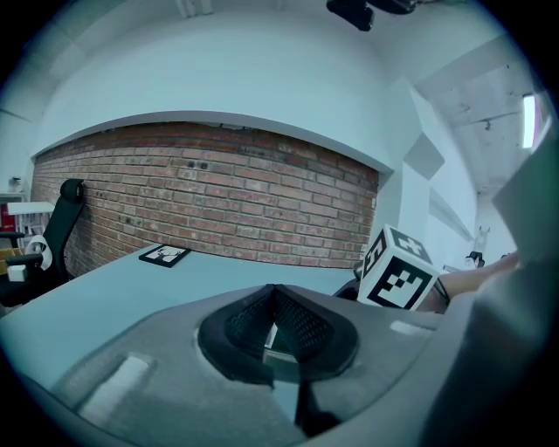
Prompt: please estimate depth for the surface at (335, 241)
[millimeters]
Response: approx. 748 mm

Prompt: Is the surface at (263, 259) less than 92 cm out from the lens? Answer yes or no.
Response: yes

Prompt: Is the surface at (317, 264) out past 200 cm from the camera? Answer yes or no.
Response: no

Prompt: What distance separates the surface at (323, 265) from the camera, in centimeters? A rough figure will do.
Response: approx. 75 cm

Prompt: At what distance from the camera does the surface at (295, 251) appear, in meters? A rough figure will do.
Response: approx. 0.71 m

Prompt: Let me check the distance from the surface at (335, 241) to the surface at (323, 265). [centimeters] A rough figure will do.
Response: approx. 17 cm

